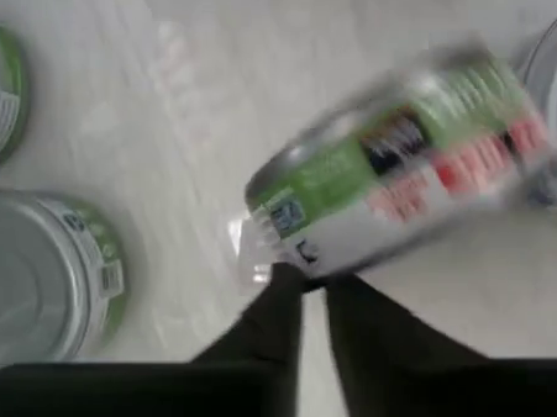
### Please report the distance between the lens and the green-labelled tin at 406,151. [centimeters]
I'd say 7.4 cm.

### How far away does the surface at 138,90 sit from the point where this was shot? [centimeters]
17.7 cm from the camera.

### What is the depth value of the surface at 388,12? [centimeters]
15.9 cm or so.

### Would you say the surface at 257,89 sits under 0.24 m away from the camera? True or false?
True

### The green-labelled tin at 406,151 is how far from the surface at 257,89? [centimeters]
Roughly 10.7 cm.

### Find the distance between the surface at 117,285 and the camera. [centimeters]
Roughly 16.7 cm from the viewpoint.

